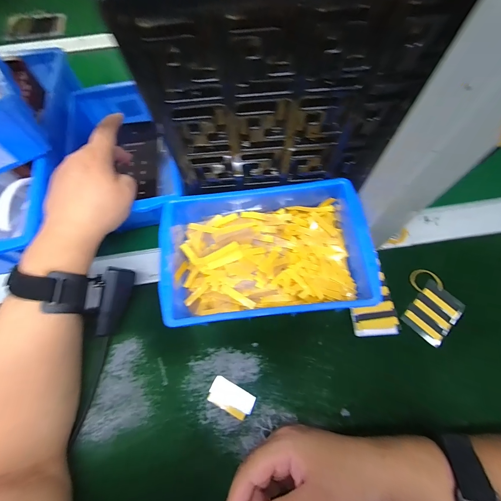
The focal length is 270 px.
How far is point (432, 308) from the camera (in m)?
0.291
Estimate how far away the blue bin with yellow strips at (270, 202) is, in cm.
29.0
